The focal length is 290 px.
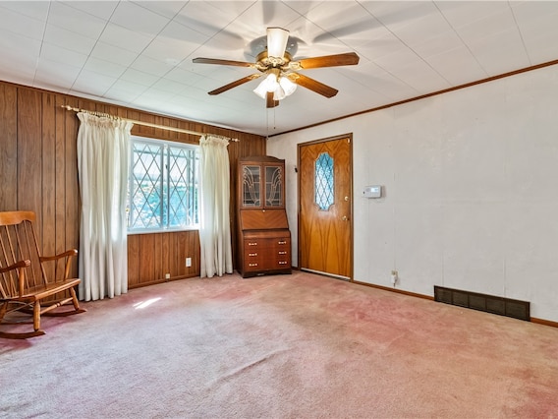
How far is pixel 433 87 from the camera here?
324 centimetres

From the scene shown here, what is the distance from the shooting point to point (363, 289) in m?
3.86

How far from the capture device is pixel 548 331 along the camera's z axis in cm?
262

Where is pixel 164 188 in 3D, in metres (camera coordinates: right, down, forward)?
(-1.64, -0.30, 4.11)

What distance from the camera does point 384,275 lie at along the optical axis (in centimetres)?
386

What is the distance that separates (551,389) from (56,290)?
3699 millimetres

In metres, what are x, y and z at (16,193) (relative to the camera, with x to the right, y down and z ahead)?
(-2.70, -0.17, 2.90)

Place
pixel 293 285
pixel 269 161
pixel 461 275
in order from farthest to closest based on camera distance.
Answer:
pixel 269 161 → pixel 293 285 → pixel 461 275

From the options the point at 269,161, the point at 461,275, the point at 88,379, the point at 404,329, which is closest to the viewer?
the point at 88,379

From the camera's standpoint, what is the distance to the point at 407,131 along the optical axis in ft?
12.0

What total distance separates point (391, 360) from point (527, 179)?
2.19 m

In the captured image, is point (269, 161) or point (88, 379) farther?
point (269, 161)

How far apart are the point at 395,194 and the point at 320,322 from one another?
1923mm

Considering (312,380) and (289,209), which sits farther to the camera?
(289,209)

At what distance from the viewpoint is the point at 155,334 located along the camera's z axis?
245 cm

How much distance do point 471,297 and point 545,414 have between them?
170cm

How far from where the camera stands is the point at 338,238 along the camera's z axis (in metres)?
4.36

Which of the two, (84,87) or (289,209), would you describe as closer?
(84,87)

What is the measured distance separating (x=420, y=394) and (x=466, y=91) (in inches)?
118

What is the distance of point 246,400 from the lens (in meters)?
1.64

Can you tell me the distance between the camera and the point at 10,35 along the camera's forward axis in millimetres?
2081

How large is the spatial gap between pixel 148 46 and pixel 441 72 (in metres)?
2.66

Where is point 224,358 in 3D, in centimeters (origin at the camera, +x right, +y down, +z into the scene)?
(-39, 107, 209)
